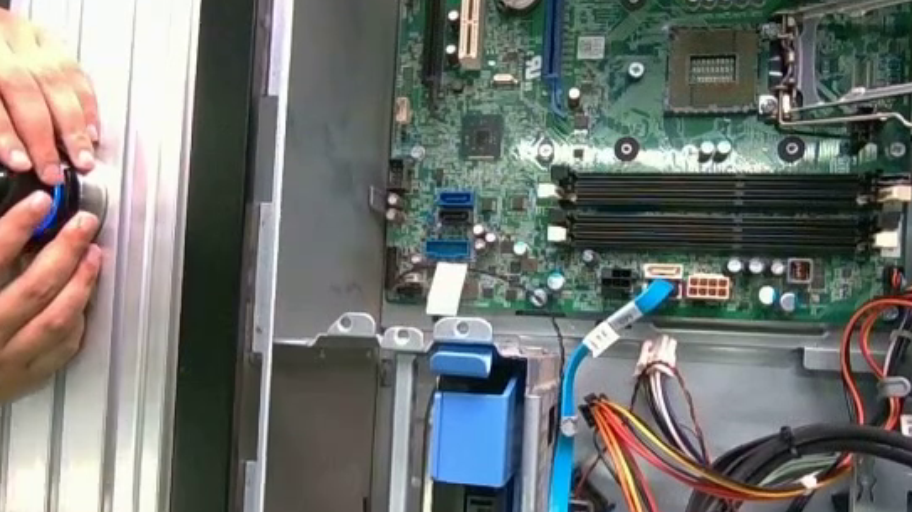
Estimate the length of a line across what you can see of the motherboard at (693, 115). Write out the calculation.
Physical size ~ 24.0 cm
Edges: (396, 104), (911, 124)
Size in pixels = sqrt((911 - 396)**2 + (124 - 104)**2) = 515 px
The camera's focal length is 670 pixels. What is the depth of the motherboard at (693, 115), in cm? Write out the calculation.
Distance from the camera = focal length * physical size / size in pixels = 670 * 24.0 / 515 = 31.2 cm
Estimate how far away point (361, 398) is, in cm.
33.4
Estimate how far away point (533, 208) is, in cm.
32.8
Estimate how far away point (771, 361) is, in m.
0.313
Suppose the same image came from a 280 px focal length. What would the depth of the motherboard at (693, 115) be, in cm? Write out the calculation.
Distance from the camera = focal length * physical size / size in pixels = 280 * 24.0 / 515 = 13.0 cm
